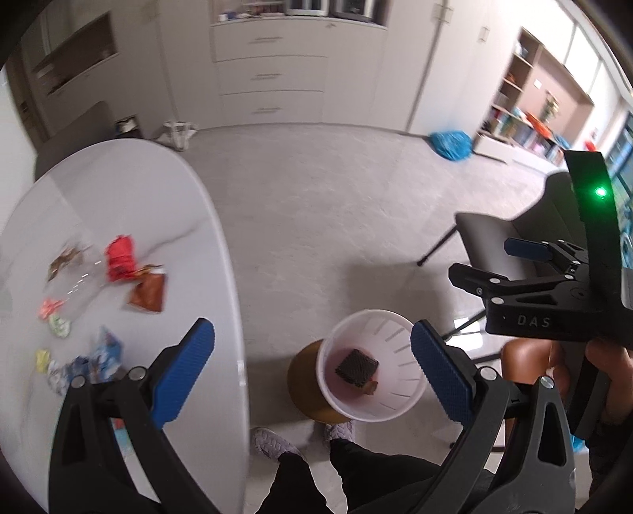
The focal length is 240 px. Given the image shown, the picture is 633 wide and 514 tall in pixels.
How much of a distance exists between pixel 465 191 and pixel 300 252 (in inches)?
55.80

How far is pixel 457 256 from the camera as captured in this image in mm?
1264

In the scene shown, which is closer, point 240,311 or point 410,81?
point 240,311

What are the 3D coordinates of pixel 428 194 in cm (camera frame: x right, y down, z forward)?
(80.6, -44.1, 151.7)

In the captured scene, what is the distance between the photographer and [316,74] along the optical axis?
1404 millimetres

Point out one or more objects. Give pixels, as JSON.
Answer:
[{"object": "brown chair", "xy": [530, 360]}]

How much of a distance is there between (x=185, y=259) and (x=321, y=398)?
0.561 m

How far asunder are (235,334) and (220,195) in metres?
1.276

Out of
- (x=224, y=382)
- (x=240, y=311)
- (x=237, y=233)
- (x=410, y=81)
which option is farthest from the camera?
(x=410, y=81)

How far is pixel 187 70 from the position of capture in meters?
1.213

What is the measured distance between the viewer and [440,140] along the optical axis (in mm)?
1771

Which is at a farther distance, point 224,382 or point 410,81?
point 410,81

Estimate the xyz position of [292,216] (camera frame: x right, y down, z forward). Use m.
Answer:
(-0.108, -0.228, 1.314)

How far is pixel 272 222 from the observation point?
128.4 cm

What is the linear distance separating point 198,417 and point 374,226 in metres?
1.255

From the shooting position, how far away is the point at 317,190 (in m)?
1.429

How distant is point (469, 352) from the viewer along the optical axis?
0.985 meters

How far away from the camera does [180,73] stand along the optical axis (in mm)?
1219
